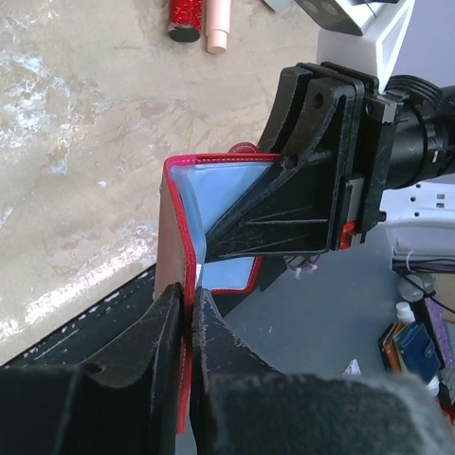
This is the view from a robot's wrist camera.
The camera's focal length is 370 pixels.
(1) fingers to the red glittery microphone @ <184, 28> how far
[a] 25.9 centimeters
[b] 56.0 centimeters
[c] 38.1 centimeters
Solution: c
